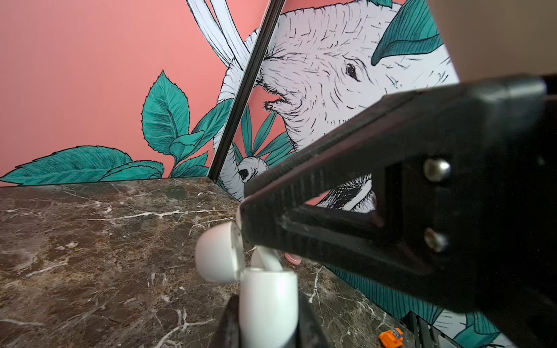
[request] Would you say the marble desk at (x=50, y=261) sits under 68 centimetres away from the camera? True or false?
[reply] True
[request] Which is the more faraway one, the white charging case at (x=267, y=318) or the spot at pixel (x=7, y=318)?
[reply] The spot at pixel (x=7, y=318)
[request] For my depth test, please say which of the whitish earbud at (x=265, y=259) and the spot at pixel (x=79, y=153) is the farther object.
[reply] The spot at pixel (x=79, y=153)
[request] I want to know how far the spot at pixel (x=272, y=73) is from the camera. No need to be exact. Write numbers in words.
[reply] Seventy-eight centimetres
[request] Are the camera and the spot at pixel (x=326, y=52) separated by more than 100 centimetres? True or false?
[reply] False
[request] depth from camera for the spot at pixel (x=117, y=210)
No need to be exact. Write numbers in words.
[reply] Forty-five centimetres
[request] Tell me how far it is between the marble desk at (x=50, y=261) and the spot at pixel (x=326, y=52). No need to be exact. Write numbers in words.
[reply] Seventy-six centimetres
